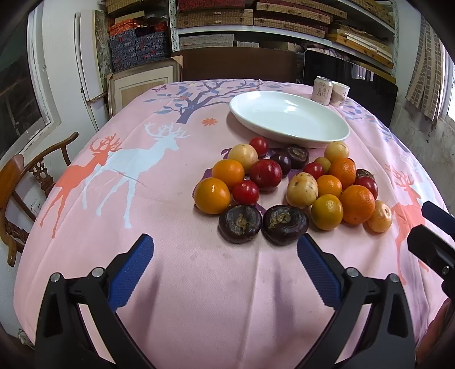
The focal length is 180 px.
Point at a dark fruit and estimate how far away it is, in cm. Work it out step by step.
Pixel: (239, 223)
Opposite edges: (218, 224), (261, 224)
Apparent size = 261 - 218 = 43 px
True size ≈ 4.0 cm
Distance = focal length · true size / apparent size = 180 · 4.0 / 43 = 16.7 cm
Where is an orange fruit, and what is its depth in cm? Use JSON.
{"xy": [357, 200], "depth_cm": 15.0}
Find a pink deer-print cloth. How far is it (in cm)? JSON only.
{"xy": [210, 303], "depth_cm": 12.3}
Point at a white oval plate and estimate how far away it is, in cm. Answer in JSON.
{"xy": [286, 118], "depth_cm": 34.8}
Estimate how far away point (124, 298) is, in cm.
6.4
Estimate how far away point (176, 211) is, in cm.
19.1
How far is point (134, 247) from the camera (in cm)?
8.9
